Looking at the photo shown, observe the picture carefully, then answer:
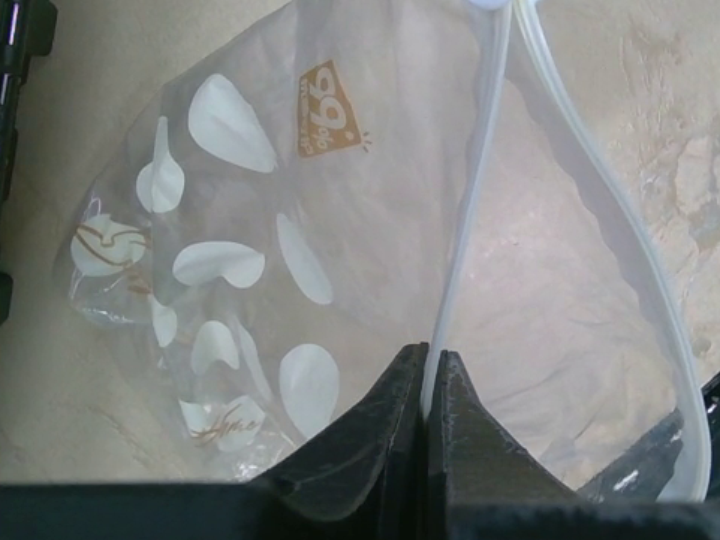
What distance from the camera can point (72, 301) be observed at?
32.1cm

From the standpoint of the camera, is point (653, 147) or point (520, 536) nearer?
point (520, 536)

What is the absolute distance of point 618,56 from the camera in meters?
0.318

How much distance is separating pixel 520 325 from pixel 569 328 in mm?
30

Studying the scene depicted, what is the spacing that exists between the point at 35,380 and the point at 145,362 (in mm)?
49

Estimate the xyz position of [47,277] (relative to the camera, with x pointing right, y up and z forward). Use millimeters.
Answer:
(-140, -3, 318)

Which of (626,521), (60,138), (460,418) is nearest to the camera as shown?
(626,521)

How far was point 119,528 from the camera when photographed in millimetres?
36

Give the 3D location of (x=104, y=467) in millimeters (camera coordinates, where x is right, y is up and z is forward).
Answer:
(-123, -96, 342)

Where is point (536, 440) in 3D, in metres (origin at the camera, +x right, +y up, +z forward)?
(0.103, -0.100, 0.368)

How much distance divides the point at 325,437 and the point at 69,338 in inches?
10.41

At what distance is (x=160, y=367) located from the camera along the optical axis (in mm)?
330

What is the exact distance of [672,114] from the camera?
32.7 centimetres

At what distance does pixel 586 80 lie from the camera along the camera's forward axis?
12.57 inches

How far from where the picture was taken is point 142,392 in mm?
334

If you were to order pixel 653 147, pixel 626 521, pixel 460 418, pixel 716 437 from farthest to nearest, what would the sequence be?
pixel 716 437
pixel 653 147
pixel 460 418
pixel 626 521

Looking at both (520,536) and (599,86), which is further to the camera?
(599,86)

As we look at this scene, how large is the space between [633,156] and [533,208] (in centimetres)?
6.3

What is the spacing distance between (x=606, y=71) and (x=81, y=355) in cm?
29.5

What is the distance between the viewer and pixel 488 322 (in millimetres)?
344

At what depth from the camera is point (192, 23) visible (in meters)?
0.299

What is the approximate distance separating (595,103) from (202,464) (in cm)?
27.4

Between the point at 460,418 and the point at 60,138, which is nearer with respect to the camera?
the point at 460,418
